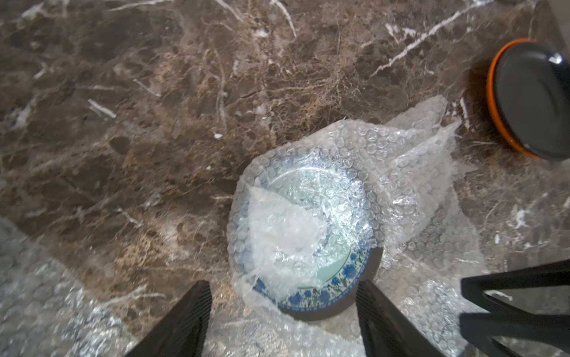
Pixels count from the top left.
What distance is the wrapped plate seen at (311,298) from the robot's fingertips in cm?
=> 11.6 centimetres
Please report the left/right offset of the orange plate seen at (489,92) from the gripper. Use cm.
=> 25.8 centimetres right
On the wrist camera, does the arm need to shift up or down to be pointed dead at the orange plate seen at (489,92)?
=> Up
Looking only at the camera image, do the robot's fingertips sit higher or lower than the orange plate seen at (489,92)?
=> Lower
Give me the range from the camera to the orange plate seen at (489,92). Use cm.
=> 24.7 centimetres
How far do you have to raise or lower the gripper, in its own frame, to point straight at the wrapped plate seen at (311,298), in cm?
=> 9.5 centimetres down
